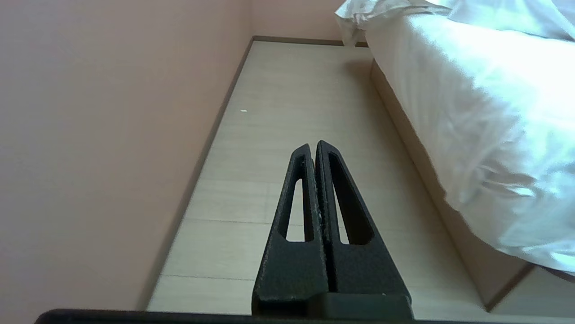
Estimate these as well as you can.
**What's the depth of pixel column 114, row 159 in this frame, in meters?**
0.564 m

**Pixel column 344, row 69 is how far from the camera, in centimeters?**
199.5 cm

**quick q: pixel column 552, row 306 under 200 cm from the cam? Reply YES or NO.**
YES

